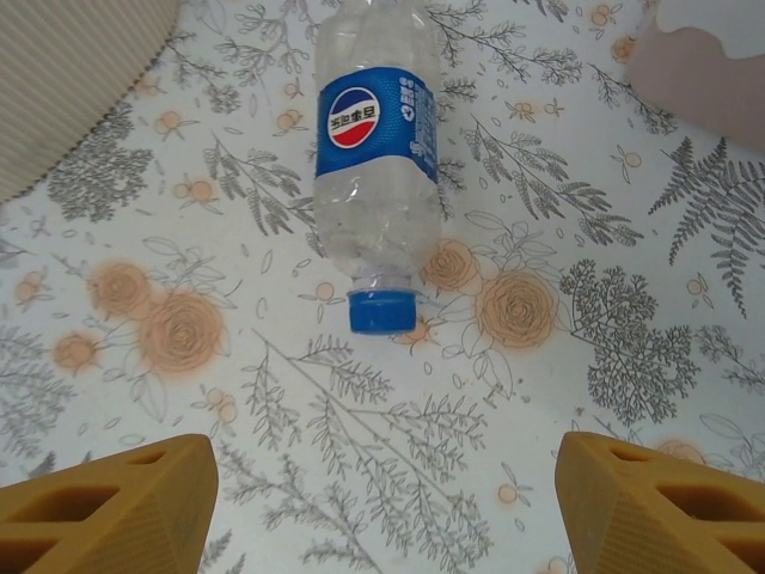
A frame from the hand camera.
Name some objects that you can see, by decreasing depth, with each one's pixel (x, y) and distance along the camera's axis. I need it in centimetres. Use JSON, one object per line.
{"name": "beige ribbed object", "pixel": [65, 63], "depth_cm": 23.0}
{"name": "pink and white object", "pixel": [702, 62], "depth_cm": 21.2}
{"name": "clear plastic bottle", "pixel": [378, 215], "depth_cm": 20.0}

